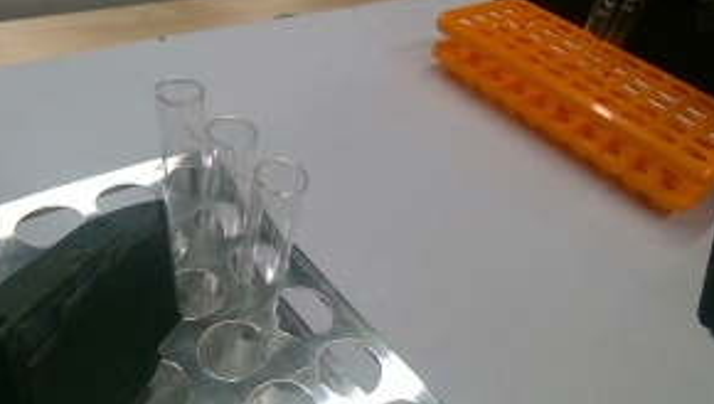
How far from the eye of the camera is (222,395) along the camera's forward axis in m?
0.138

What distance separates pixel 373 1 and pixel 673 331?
0.465 metres

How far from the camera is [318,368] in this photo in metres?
0.149

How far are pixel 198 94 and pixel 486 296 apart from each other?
177mm

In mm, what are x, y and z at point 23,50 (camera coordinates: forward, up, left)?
(403, 112, 246)

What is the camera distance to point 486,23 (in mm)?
441

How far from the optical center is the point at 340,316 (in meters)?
0.164

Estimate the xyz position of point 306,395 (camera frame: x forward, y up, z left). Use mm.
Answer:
(142, -52, 13)

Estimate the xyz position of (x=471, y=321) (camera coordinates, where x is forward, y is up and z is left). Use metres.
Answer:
(0.263, -0.060, -0.057)

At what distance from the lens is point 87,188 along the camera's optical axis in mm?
184

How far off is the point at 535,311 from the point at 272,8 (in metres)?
0.407

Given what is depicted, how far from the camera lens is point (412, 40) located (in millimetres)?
502

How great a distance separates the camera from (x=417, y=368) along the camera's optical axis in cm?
23.7

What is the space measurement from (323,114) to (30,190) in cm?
18.4

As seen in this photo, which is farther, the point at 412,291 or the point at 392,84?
the point at 392,84

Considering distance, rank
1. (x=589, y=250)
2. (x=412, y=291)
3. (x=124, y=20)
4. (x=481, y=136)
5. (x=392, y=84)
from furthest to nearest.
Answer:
(x=124, y=20), (x=392, y=84), (x=481, y=136), (x=589, y=250), (x=412, y=291)

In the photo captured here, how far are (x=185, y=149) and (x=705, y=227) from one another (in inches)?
13.89

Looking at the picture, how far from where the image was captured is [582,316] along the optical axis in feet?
0.915

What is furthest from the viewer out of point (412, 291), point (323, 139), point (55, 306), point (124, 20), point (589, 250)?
point (124, 20)

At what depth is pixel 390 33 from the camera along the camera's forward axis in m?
0.505

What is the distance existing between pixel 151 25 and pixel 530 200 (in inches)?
13.78

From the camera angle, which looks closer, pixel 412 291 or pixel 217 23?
pixel 412 291

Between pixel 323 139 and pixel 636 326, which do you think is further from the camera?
pixel 323 139
